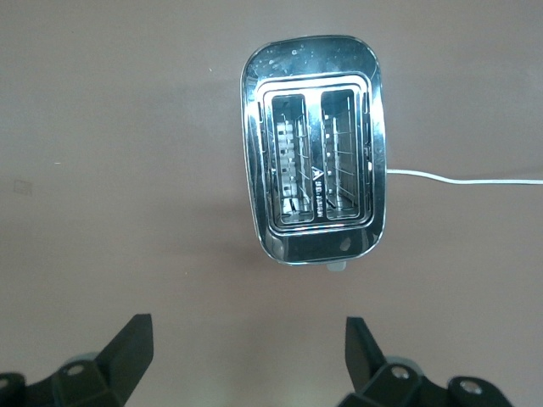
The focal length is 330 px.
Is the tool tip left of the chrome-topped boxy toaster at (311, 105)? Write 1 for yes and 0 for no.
1

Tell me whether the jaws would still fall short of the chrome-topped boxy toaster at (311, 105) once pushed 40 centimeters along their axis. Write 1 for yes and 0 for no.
0

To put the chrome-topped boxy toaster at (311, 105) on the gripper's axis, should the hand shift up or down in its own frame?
up

